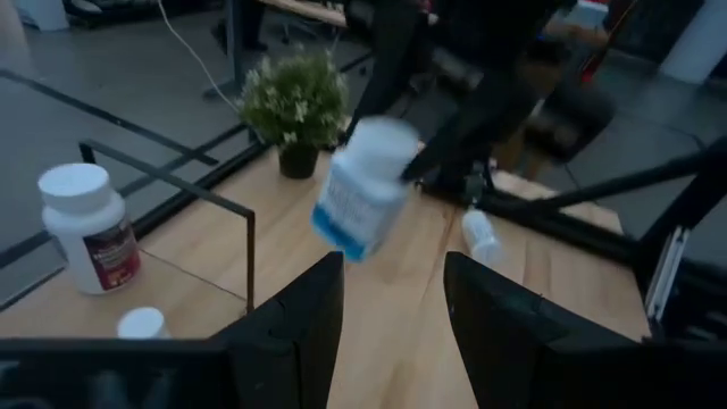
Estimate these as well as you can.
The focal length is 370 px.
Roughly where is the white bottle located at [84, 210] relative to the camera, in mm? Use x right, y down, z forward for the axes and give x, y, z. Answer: (-252, 2, 327)
